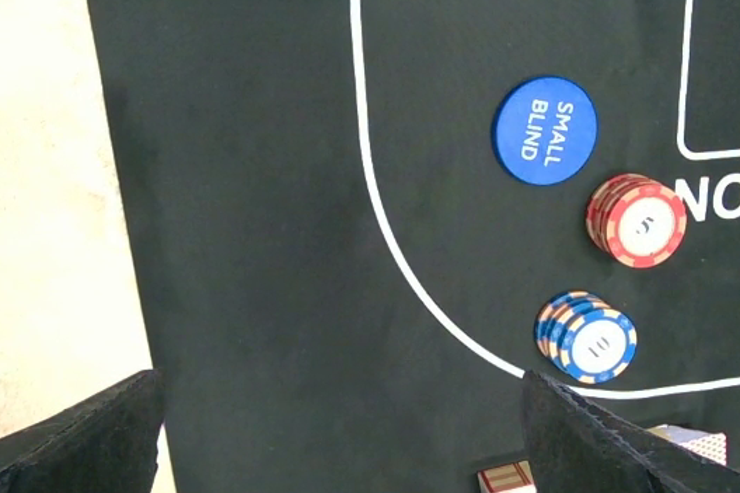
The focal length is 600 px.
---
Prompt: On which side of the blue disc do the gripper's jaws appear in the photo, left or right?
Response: left

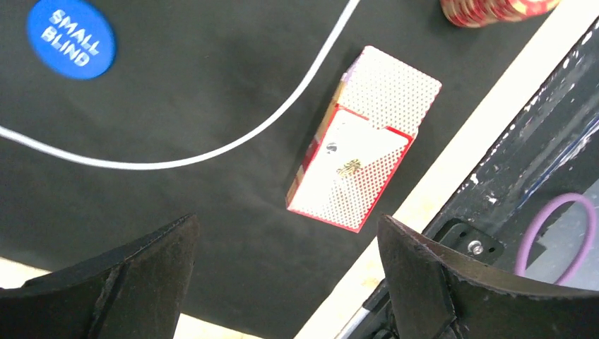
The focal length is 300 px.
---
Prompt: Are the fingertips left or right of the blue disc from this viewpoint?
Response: right

